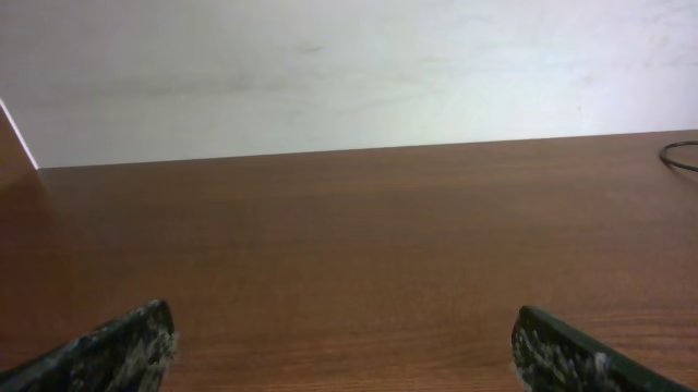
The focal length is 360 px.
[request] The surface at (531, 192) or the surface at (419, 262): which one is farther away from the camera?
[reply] The surface at (531, 192), it's more distant.
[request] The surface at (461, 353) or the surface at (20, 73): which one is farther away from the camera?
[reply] The surface at (20, 73), it's more distant.
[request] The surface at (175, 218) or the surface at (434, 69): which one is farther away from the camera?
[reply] The surface at (434, 69), it's more distant.
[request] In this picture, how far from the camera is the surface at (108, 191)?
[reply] It's 54.9 centimeters away.
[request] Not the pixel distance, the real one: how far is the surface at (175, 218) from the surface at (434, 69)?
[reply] Straight line: 44.7 centimeters.
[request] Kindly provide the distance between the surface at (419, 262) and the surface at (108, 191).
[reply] About 49.2 centimeters.
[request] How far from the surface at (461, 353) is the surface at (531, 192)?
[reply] I'd say 28.3 centimeters.
